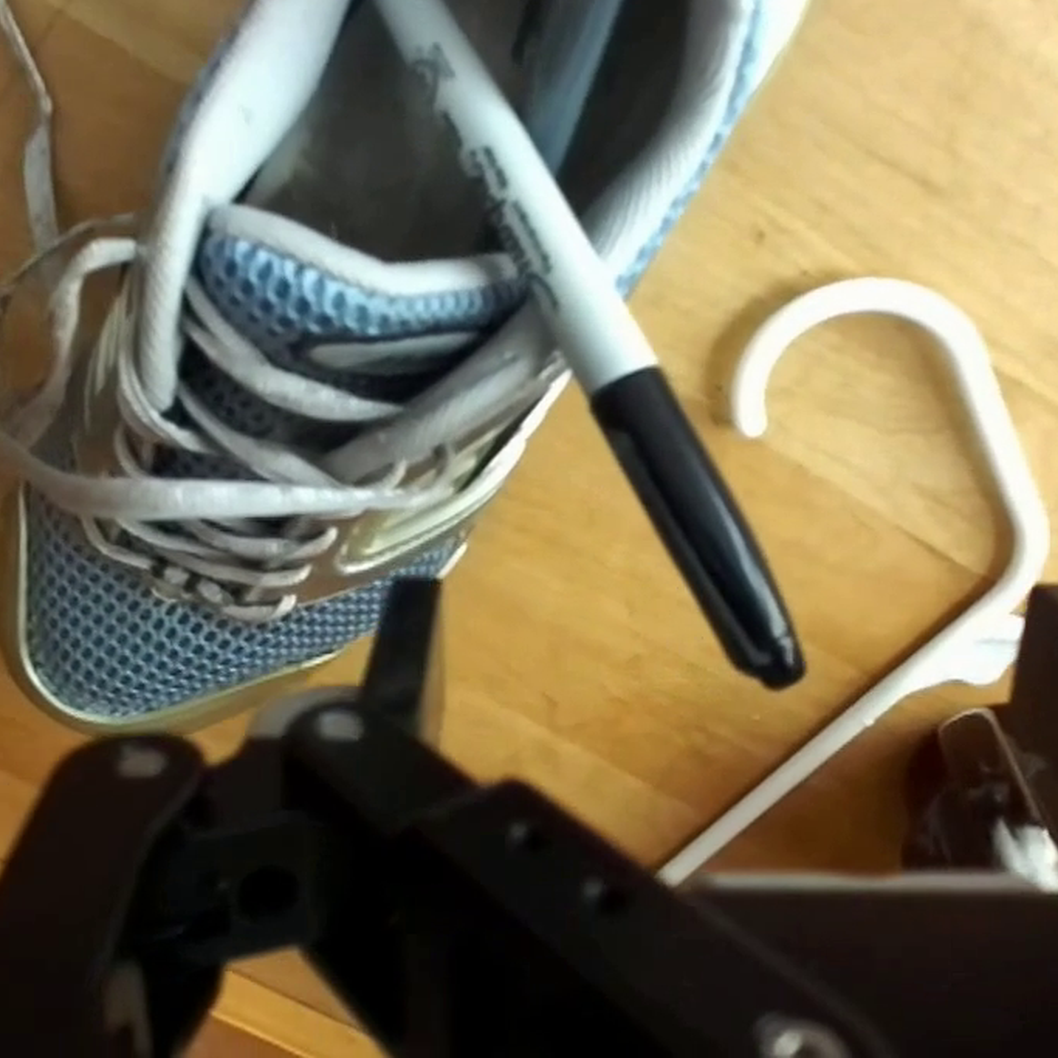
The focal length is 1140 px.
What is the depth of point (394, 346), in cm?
17.8
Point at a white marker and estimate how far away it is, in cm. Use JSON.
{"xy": [521, 206], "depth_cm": 17.3}
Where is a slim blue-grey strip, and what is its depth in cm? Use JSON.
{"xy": [583, 51], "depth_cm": 16.8}
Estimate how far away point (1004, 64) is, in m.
0.244
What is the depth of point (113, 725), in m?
0.284
